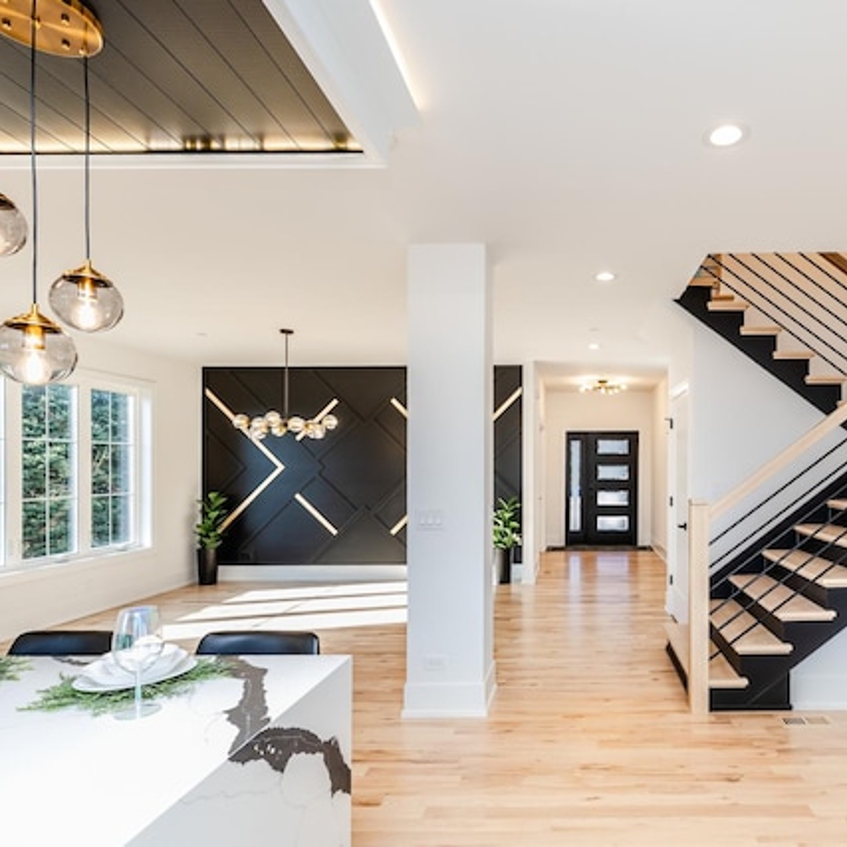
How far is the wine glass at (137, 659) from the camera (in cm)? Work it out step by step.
Endpoints: (138, 606), (138, 719)
Physical span ≈ 30.4 cm
Span in the image = 719 − 606 = 113 px
Focal length ≈ 680 px
Depth = focal length × physical span ÷ span in the image = 680 × 30.4 ÷ 113 = 182.9 cm
